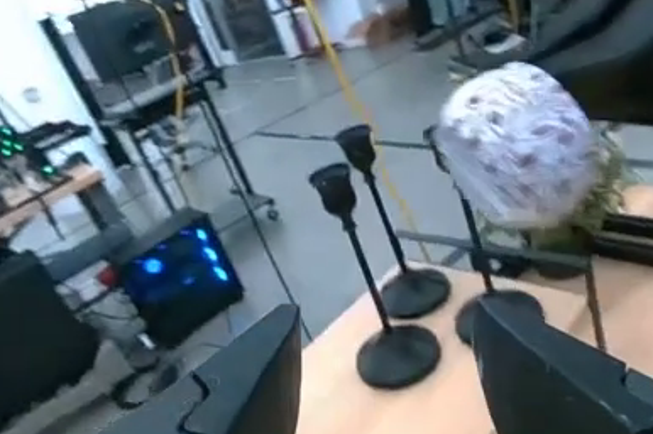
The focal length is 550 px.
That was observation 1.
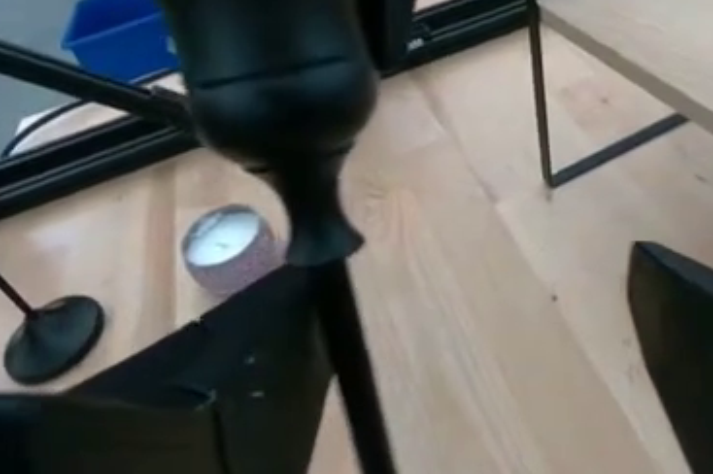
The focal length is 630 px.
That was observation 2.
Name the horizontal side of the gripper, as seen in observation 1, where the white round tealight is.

right

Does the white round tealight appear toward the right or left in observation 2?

left

